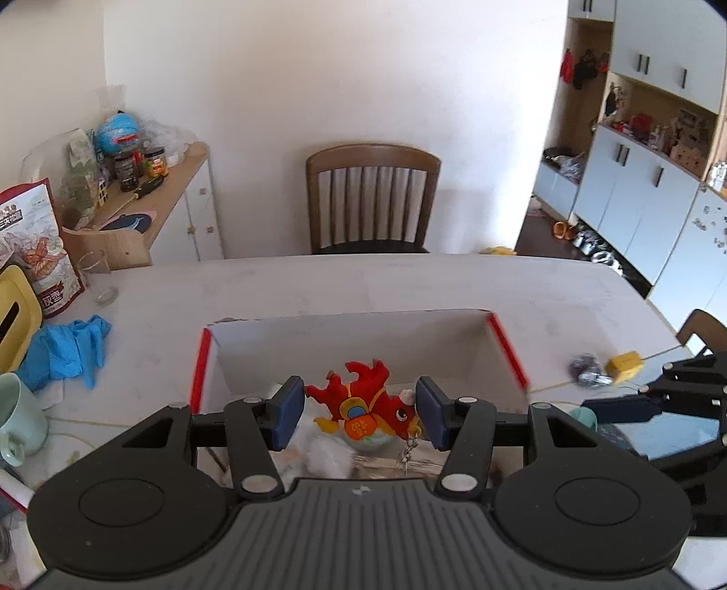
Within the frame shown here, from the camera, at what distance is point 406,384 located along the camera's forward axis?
0.379 meters

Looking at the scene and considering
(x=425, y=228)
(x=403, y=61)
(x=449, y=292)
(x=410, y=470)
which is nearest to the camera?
(x=410, y=470)

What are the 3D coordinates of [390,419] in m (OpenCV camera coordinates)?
(0.013, 0.051, 0.143)

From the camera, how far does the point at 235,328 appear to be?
0.970 feet

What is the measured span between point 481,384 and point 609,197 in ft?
8.081

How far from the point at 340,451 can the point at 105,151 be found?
1028mm

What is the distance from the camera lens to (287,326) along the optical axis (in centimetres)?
30.6

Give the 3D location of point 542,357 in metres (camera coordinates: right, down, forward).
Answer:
(0.256, 0.078, 0.424)

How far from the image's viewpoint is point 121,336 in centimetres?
39.9

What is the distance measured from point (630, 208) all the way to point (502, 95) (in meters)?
1.537

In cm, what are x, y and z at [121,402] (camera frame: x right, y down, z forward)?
(-28.6, 12.1, 32.3)

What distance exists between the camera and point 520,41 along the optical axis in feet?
2.782

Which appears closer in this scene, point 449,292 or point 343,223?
point 449,292

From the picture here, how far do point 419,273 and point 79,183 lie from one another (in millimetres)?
789

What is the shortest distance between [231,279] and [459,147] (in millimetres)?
998

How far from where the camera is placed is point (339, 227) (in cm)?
118.0

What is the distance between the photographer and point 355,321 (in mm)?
313

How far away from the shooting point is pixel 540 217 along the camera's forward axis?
2.621 metres

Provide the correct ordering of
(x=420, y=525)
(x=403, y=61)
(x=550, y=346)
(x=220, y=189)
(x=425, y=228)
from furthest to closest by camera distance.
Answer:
(x=425, y=228)
(x=220, y=189)
(x=403, y=61)
(x=550, y=346)
(x=420, y=525)

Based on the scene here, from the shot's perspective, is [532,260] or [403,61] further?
[403,61]

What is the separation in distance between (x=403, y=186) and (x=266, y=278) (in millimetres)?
779

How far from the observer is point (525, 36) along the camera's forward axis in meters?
0.831

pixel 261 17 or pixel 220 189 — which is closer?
pixel 261 17
